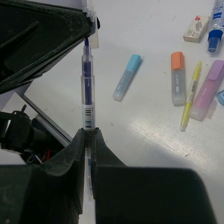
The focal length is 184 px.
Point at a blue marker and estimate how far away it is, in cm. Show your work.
Pixel: (126, 77)
Edge pixels: (116, 100), (138, 55)
Span in the image = √((138 - 116)² + (100 - 55)²) = 50 px
Physical span ≈ 11.8 cm
Depth = focal length · physical span / span in the image = 184 · 11.8 / 50 = 43.4 cm
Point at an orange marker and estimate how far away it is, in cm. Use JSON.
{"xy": [177, 77], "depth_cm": 35.7}
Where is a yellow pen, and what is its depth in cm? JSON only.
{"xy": [190, 95], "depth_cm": 33.5}
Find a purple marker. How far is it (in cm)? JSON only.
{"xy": [209, 89], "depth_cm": 31.7}
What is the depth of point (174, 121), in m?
0.34
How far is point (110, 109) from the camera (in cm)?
43.0
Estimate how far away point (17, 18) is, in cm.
12.5
